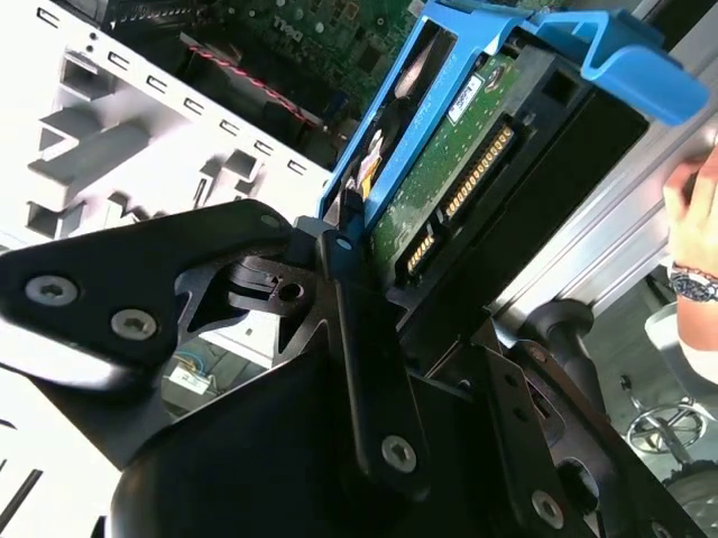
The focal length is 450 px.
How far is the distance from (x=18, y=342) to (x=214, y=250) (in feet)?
0.13

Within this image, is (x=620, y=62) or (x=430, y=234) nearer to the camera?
(x=620, y=62)

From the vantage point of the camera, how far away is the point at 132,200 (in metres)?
0.47

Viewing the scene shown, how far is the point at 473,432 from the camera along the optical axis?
0.09 m

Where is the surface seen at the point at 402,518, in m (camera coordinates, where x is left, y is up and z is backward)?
(-0.006, -0.036, -0.063)

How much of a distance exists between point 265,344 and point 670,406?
1.70 metres

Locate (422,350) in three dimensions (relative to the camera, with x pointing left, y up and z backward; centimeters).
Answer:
(-1.7, -2.2, -11.8)

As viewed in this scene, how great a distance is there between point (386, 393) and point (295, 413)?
0.052 feet

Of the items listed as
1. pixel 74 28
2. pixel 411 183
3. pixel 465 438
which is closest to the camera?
pixel 465 438

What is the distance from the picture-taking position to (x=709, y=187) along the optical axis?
0.39m

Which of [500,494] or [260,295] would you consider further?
[260,295]

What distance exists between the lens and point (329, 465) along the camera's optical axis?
0.07 meters

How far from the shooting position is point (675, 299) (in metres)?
0.85

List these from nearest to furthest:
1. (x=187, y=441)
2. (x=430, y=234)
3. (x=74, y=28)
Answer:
(x=187, y=441) < (x=430, y=234) < (x=74, y=28)

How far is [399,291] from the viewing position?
0.11 m

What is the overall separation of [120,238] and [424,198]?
0.07 meters

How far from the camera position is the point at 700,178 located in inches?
15.50

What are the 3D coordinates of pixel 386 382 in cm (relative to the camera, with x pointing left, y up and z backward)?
(-0.5, -2.0, -7.8)

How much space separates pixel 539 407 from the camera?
113 millimetres

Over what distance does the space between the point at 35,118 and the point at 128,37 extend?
23.9 cm

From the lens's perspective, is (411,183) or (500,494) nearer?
(500,494)

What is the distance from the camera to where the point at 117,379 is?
65 mm

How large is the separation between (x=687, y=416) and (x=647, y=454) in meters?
0.24
